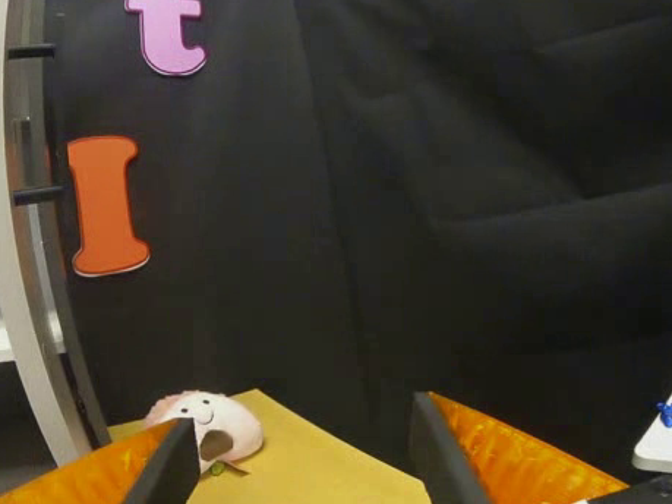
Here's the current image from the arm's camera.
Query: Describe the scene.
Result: A black sheet hangs as a backdrop, with colourful letters on its left side and a pale metal frame beside it. Below, a soft toy with a smiling face rests on a yellow surface. Two gripper fingers with orange, translucent parts reach in from the bottom of the view.
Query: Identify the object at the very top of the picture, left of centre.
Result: A pinkish-purple letter t
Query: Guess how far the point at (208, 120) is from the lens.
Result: ~107.1 centimetres
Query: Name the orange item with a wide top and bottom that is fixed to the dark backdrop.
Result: A letter I
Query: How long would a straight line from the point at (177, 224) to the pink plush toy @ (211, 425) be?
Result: ~51.9 centimetres
